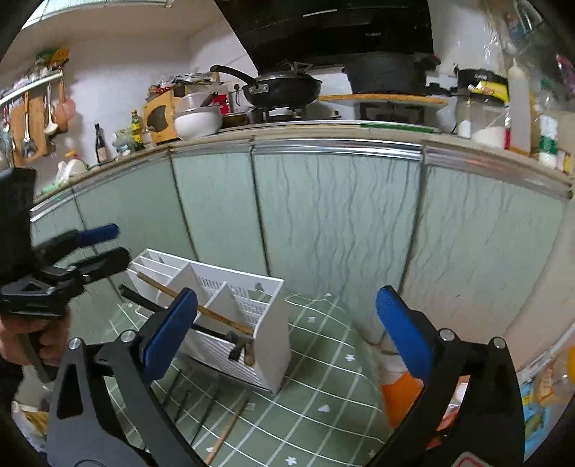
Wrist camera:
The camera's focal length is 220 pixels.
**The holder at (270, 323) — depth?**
Roughly 21.2 cm from the viewpoint.

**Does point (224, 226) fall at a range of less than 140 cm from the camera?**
yes

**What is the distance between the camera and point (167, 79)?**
I'd say 91.1 cm.

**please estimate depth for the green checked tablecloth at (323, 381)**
Close to 28.5 cm.

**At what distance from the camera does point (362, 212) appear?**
50.8 cm from the camera.

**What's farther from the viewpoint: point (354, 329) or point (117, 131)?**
My answer is point (117, 131).

